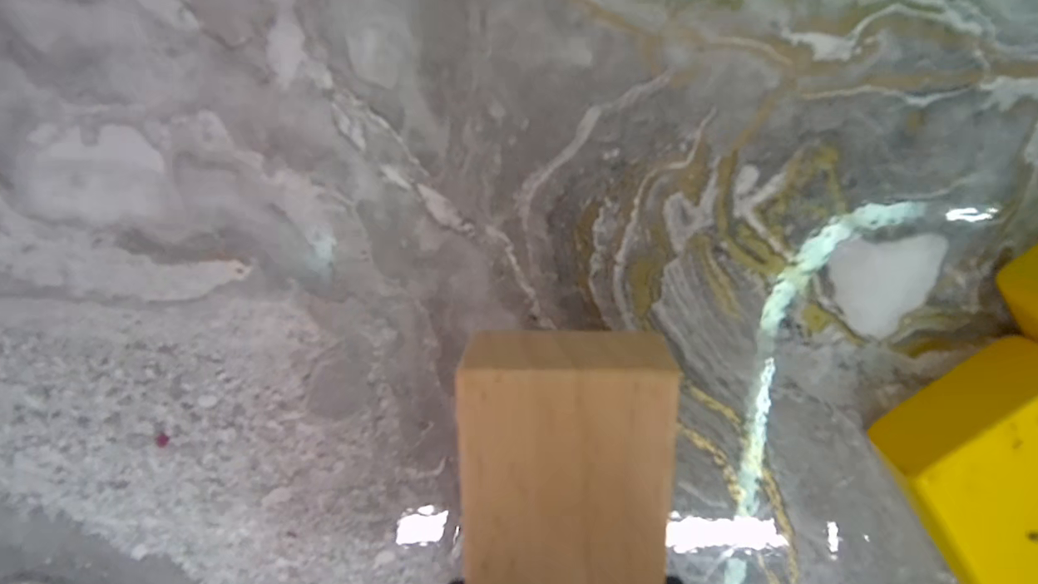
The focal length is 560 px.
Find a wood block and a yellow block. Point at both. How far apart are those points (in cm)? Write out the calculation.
Wood block: pixel (563, 398), depth ≈ 7.3 cm
Yellow block: pixel (1000, 447), depth ≈ 8.6 cm
Gap in the image plane ≈ 6.8 cm
Depth gap = 8.6 − 7.3 = 1.3 cm
Total distance = √(gap in the image plane² + depth gap²) = √(6.8² + 1.3²) = 6.9 cm
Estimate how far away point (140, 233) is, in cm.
9.1
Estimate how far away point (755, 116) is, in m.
0.09
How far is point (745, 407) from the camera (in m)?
0.10
